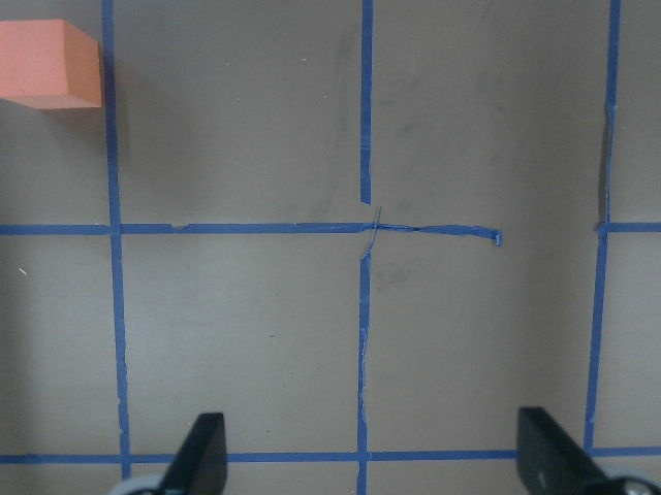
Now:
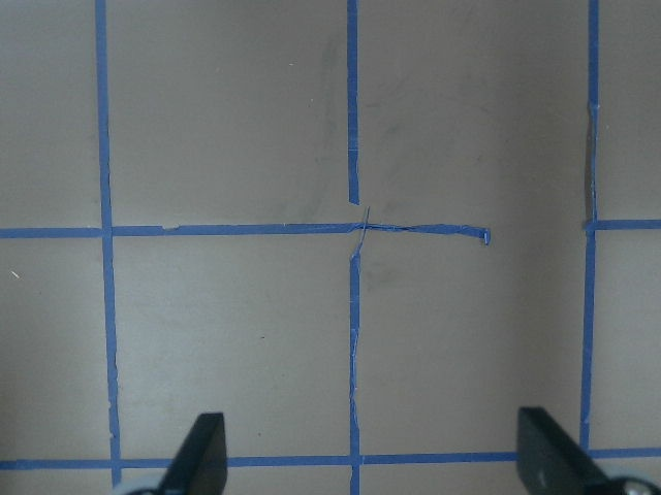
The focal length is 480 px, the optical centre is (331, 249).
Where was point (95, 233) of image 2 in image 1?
[103, 230]
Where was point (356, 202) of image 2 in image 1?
[368, 202]
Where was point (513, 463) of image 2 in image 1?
[514, 462]
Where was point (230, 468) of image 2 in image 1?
[236, 466]
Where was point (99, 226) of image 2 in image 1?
[108, 223]
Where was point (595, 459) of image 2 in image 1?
[596, 458]
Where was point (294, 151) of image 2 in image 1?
[306, 149]
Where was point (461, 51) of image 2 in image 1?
[477, 48]
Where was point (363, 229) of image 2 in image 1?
[374, 229]
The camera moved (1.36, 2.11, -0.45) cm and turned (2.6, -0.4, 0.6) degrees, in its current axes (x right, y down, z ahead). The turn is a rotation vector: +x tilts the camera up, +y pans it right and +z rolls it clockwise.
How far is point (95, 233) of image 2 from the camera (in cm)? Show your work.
Match in image 1: (103, 230)
Lens distortion: small
Without the rotation = (103, 230) rotated by (-2.6, 0.4, -0.6) degrees = (107, 254)
Disparity in y = 254 − 233 = 21 px
Pixels from centre = 254 − 249 = 5 px
Depth = (focal length × move down − pixels from centre × move ahead) / disparity = (480 × 2.11 − 5 × (-0.45)) / 21 = (1012.8 − (-2.25)) / 21 = 1015.05 / 21 = 48.3 cm
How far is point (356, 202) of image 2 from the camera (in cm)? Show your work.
Match in image 1: (368, 202)
Lens distortion: small
Without the rotation = (368, 202) rotated by (-2.6, 0.4, -0.6) degrees = (371, 223)
Disparity in y = 223 − 202 = 21 px
Pixels from centre = 223 − 249 = -26 px
Depth = (focal length × move down − pixels from centre × move ahead) / disparity = (480 × 2.11 − (-26) × (-0.45)) / 21 = (1012.8 − 11.7) / 21 = 1001.1 / 21 = 47.7 cm
